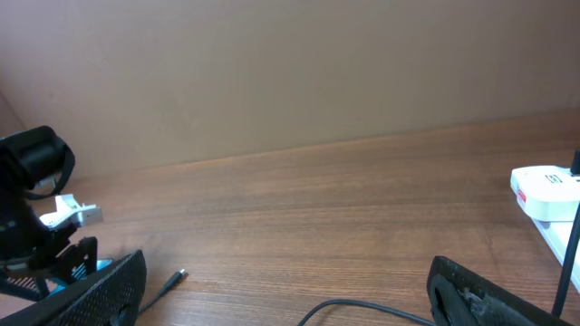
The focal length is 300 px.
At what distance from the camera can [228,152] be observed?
0.719 meters

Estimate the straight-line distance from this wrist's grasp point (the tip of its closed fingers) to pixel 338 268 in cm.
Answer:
25.2

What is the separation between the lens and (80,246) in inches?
14.22

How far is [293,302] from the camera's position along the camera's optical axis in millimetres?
302

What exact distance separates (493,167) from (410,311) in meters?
0.264

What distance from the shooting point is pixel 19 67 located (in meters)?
0.752

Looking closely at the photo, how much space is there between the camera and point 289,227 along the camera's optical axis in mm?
413

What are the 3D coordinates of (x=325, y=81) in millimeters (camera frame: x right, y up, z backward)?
(75, 159, -575)

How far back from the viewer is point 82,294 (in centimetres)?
6.7

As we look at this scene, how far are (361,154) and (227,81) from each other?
319 millimetres

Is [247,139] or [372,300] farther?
[247,139]

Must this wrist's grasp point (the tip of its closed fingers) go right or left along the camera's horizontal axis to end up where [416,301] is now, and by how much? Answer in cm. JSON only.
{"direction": "right", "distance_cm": 11.9}

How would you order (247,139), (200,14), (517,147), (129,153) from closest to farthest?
(517,147) < (200,14) < (247,139) < (129,153)

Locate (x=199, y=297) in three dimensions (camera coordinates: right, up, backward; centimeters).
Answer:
(-10.2, -15.8, -34.1)

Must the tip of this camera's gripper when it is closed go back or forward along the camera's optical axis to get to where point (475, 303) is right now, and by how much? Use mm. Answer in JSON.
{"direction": "back", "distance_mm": 23}

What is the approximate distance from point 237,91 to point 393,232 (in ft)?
1.428

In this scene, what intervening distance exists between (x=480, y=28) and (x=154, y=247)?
0.629m

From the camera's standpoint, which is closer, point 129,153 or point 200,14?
point 200,14

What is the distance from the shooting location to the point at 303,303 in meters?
0.297

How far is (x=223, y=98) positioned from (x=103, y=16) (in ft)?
1.005

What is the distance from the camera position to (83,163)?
874 millimetres

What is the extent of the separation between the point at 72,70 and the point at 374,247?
79.9cm

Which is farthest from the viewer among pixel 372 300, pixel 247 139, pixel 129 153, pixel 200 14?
pixel 129 153

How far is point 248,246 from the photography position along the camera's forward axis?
0.400 metres

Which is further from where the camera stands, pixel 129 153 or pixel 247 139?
pixel 129 153

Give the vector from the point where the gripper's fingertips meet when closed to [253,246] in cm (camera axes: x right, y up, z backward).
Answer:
(-4.6, -8.0, -30.3)

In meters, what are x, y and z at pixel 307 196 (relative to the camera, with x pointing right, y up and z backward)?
(0.033, -0.054, -0.472)
